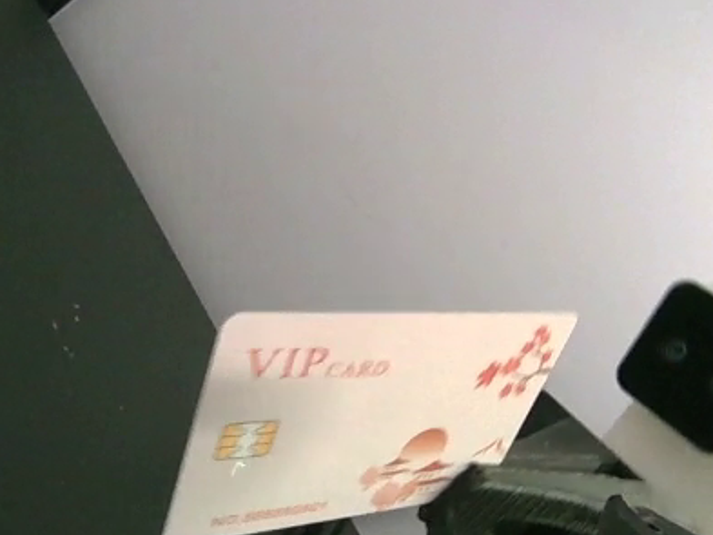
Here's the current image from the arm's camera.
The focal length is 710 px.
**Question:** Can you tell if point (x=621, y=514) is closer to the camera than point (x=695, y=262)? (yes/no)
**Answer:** Yes

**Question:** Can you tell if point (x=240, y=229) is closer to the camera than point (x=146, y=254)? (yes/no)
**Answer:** No

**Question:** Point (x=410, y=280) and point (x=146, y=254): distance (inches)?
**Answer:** 11.4 inches

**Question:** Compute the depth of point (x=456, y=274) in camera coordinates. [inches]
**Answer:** 31.0 inches

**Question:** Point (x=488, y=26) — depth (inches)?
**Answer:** 30.2 inches

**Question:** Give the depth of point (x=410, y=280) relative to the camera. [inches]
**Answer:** 31.5 inches

